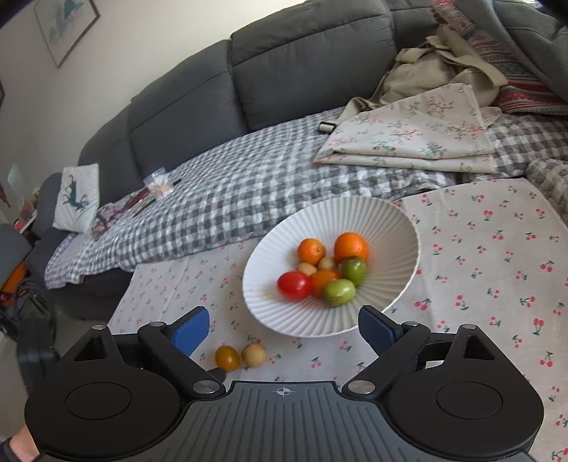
### What distance separates the red tomato near (294, 285) from the camera (mm)?
286 millimeters

### For this image, is the camera closer to the tan round fruit near (254, 353) or not, when compared with the point at (262, 65)? Answer yes or no.
yes

### The yellow-orange tomato near (227, 357) is how far from the camera (mm)?
277 millimeters

### So how far is the white ribbed plate near (269, 305) from the red tomato near (294, 285) (mm)?
39 millimeters

### Farther one, the point at (387, 190) or the white ribbed plate near (269, 305)?
the point at (387, 190)

### What's the 3D distance the tan round fruit near (254, 353) to the yellow-orange tomato near (227, 357) (mm)?
35 millimeters

### Say the depth of the point at (215, 27). (in mm)
839 millimeters

### distance from camera to the point at (329, 294) (mm)?
263 millimeters

